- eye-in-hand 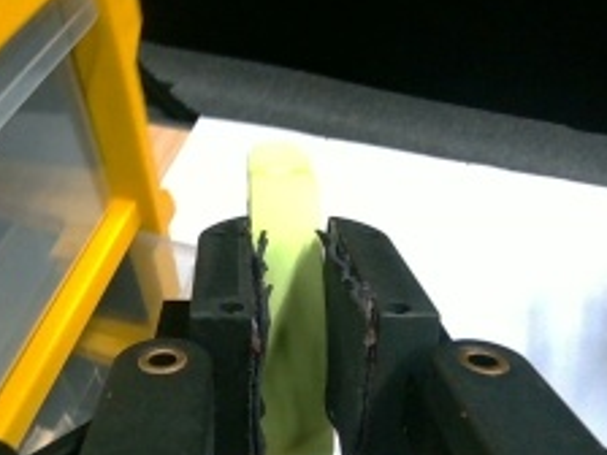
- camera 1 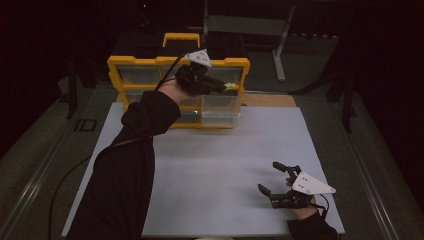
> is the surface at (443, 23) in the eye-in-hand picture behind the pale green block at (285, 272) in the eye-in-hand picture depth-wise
Yes.
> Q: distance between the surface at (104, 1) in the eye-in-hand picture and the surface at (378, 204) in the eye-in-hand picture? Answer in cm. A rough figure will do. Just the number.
37
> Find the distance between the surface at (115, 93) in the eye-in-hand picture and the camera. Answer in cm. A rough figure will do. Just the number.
17
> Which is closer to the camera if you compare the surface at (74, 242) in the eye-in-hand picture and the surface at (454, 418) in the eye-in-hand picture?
surface at (454, 418) in the eye-in-hand picture
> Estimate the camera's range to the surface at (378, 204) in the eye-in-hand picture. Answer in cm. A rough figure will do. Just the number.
50
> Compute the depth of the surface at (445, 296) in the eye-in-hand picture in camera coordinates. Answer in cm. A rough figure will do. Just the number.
44
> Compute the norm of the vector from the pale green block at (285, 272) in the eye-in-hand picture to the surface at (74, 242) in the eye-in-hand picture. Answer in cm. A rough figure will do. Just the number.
11
